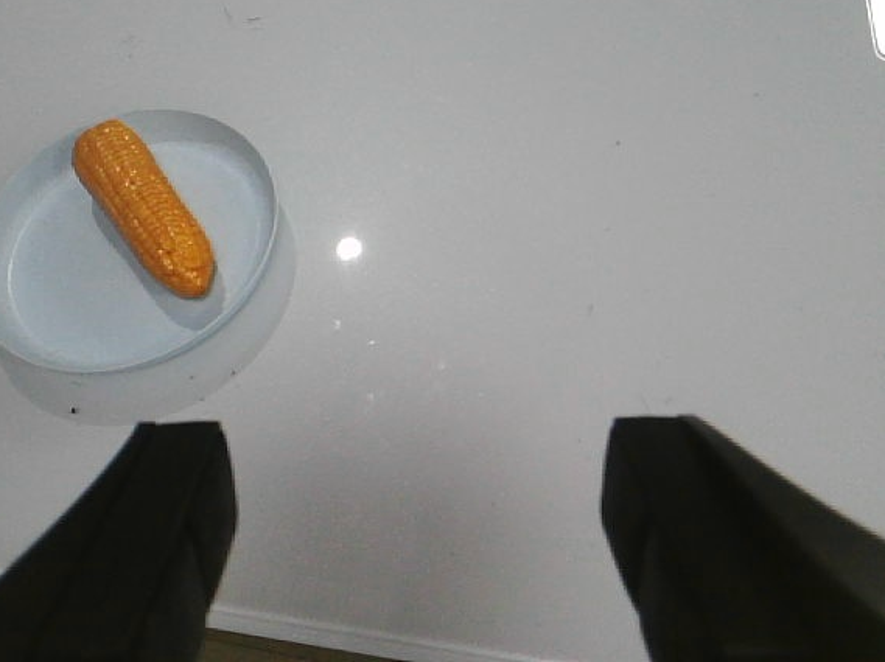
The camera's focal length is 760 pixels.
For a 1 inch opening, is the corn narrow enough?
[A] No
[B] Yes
A
